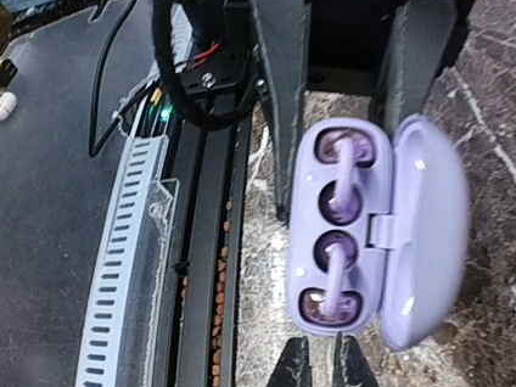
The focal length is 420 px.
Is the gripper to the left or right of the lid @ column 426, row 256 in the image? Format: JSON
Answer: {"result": "left"}
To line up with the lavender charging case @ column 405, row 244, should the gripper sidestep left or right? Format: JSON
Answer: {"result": "right"}
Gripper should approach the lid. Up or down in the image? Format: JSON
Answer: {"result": "up"}
